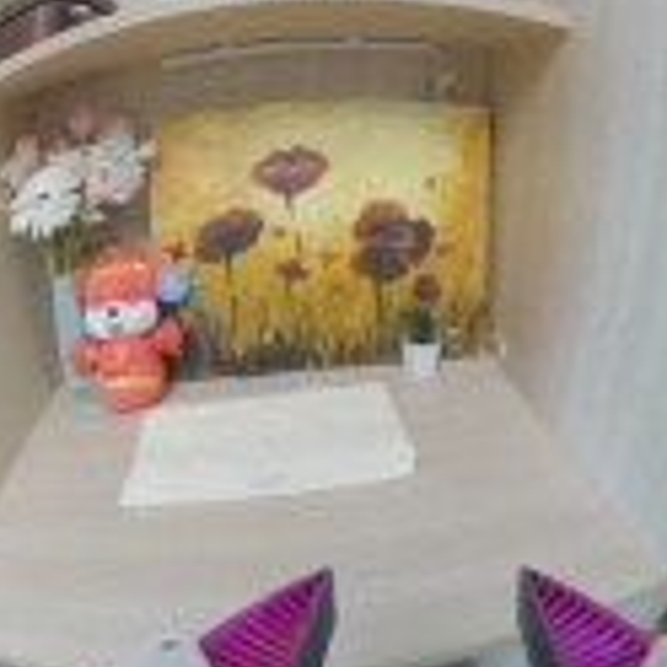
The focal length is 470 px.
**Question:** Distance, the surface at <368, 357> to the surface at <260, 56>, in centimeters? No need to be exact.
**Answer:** 49 cm.

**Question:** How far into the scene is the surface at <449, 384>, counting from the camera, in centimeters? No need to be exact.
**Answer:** 65 cm.

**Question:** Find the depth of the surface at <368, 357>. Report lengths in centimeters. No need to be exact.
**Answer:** 71 cm.

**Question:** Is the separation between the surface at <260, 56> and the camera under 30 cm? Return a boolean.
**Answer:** False

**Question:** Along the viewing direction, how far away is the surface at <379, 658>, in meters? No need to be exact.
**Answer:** 0.30 m.

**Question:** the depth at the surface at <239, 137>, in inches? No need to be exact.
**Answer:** 24 in.

